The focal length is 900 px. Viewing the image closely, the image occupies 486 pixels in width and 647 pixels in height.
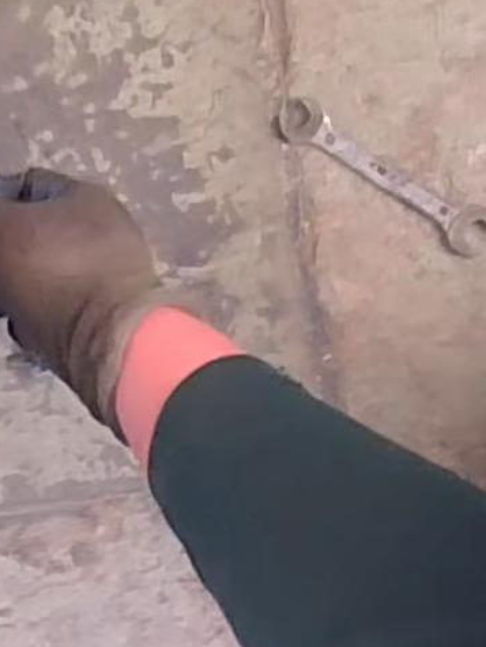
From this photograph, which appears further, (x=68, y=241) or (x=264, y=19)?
(x=264, y=19)

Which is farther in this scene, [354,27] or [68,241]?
[354,27]

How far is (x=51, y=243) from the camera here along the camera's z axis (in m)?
0.404

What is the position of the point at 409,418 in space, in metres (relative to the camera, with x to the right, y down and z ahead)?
(0.124, 0.071, 0.663)

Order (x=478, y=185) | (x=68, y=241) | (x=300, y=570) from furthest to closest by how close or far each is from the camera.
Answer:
1. (x=478, y=185)
2. (x=68, y=241)
3. (x=300, y=570)

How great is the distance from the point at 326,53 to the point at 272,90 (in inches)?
1.85

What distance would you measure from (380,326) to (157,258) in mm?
174

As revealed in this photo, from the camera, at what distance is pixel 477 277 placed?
0.642 m

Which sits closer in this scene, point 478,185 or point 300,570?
point 300,570

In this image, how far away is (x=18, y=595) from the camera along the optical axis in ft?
2.315

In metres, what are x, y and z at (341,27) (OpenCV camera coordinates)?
(0.072, -0.216, 0.649)

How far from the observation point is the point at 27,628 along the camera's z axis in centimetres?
70.6

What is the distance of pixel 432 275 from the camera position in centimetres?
64.8

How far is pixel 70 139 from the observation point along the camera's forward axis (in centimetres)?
68.5

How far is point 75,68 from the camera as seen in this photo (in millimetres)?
685

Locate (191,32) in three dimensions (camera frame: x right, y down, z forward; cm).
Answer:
(-3.8, -21.7, 66.9)

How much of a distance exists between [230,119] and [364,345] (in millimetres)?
194

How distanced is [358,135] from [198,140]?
0.391 ft

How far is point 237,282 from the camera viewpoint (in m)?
0.669

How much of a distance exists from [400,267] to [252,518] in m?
0.364

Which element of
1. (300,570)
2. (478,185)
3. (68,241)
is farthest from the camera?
(478,185)

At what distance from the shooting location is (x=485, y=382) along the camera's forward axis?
25.58 inches

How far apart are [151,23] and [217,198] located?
13.9 cm
